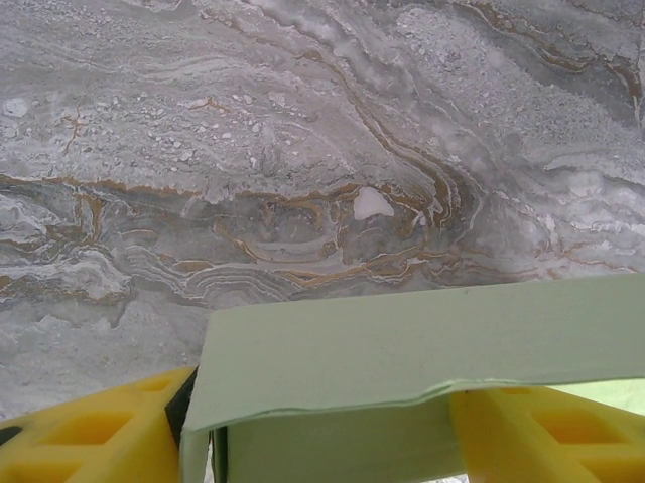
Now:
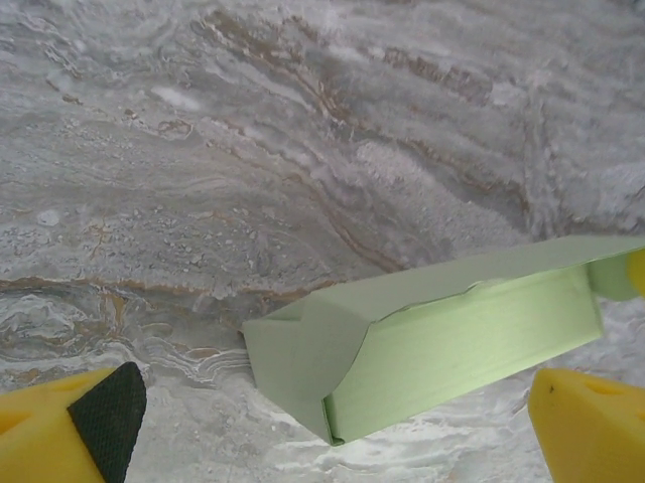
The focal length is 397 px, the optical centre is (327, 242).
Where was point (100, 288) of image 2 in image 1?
[74, 188]
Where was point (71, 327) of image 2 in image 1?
[43, 232]
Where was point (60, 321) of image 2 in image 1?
[32, 225]
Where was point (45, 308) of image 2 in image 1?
[15, 210]
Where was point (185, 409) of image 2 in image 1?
[172, 328]
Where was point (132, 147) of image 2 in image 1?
[110, 21]
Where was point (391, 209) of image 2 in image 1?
[440, 95]
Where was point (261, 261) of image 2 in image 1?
[266, 158]
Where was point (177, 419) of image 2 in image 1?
[162, 338]
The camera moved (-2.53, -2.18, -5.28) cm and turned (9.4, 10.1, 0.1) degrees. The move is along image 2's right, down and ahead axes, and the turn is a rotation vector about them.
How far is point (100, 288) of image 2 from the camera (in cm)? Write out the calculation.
Same point in image 1: (74, 188)
Lens distortion: small
Corrected for the turn = (74, 188) rotated by (-9.4, -10.1, -0.1) degrees = (-35, 251)
Parallax in x = -35 - 100 = -135 px
Pixels from centre = -35 - 327 = -362 px
Depth = (focal length * move right - pixels from centre * move ahead) / parallax = (397 * (-2.53) - (-362) * (-5.28)) / (-135) = (-1004.41 - 1911.36) / (-135) = -2915.77 / (-135) = 21.6 cm
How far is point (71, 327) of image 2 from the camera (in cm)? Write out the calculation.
Same point in image 1: (43, 232)
Lens distortion: small
Corrected for the turn = (43, 232) rotated by (-9.4, -10.1, -0.1) degrees = (-83, 302)
Parallax in x = -83 - 71 = -154 px
Pixels from centre = -83 - 327 = -410 px
Depth = (focal length * move right - pixels from centre * move ahead) / parallax = (397 * (-2.53) - (-410) * (-5.28)) / (-154) = (-1004.41 - 2164.8) / (-154) = -3169.21 / (-154) = 20.6 cm
